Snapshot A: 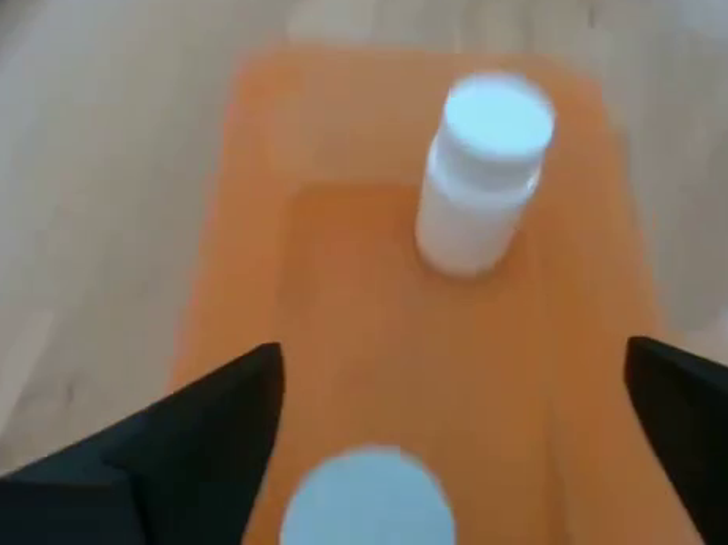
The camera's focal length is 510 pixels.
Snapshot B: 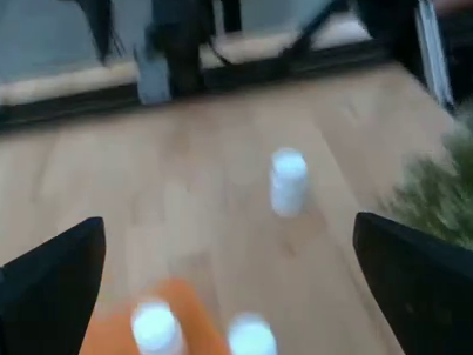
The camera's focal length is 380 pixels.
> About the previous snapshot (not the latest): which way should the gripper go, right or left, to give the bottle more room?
left
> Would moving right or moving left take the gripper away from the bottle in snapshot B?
right
